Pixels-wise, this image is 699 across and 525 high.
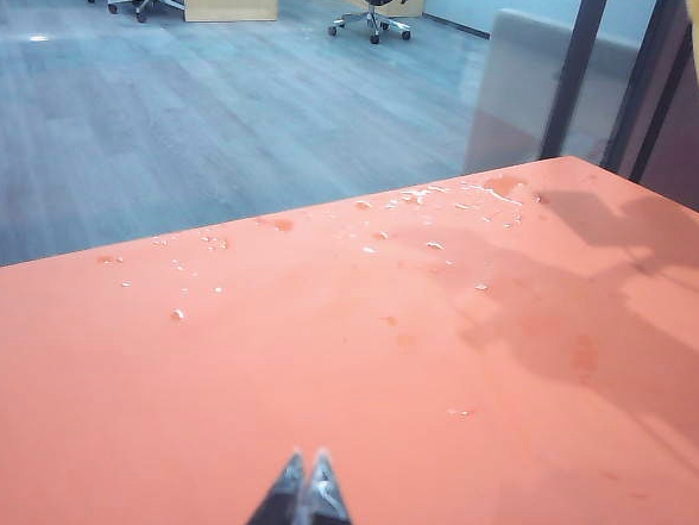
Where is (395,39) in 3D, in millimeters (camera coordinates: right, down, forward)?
(387, -1877, 4556)

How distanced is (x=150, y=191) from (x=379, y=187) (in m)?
0.896

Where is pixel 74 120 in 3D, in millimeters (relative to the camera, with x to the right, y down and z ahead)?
(-1298, -669, 2589)

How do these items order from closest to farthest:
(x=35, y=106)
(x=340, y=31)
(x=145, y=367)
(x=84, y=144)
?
(x=145, y=367), (x=84, y=144), (x=35, y=106), (x=340, y=31)

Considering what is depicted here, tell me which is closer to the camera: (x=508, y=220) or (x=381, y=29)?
(x=508, y=220)

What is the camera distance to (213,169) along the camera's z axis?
89.02 inches

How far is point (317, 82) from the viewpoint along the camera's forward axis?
3.395 m

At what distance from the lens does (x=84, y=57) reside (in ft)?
11.287

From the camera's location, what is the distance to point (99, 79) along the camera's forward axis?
10.260 feet

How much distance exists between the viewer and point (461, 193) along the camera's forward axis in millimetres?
603

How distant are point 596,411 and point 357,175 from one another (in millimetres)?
2032

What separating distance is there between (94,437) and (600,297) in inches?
15.35

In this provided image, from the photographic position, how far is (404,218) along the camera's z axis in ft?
1.786

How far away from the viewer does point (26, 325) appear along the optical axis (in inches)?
14.69

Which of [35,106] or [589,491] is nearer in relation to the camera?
[589,491]

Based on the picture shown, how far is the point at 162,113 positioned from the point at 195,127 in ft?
0.831

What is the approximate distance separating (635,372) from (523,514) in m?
0.157

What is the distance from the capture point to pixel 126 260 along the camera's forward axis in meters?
0.445

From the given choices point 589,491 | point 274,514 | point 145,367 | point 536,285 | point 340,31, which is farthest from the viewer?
point 340,31

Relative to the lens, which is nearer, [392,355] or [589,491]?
[589,491]

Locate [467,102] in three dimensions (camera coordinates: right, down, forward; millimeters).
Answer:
(728, -981, 3308)

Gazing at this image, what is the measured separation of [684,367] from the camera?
0.385m

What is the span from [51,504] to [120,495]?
32mm
